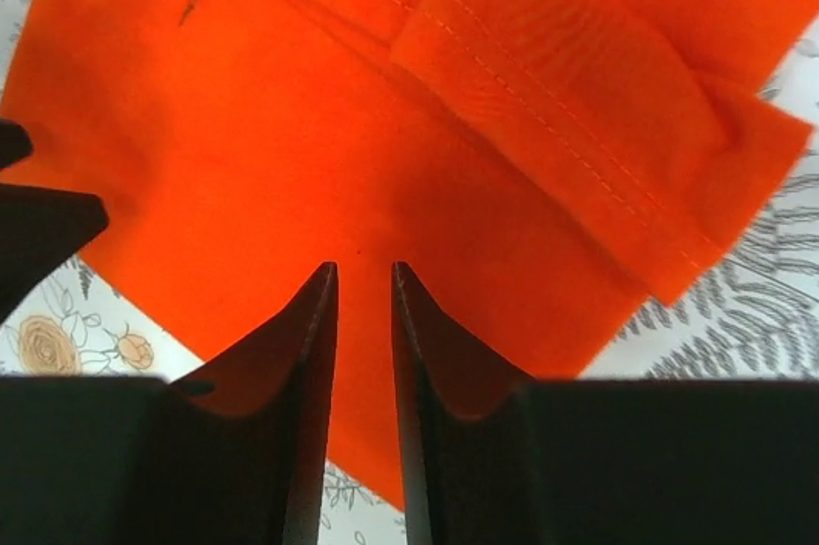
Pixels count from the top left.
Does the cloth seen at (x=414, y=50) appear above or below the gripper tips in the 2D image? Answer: Above.
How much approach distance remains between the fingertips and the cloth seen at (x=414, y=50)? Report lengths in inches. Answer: 1.6in.
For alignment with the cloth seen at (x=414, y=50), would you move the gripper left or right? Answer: Right.
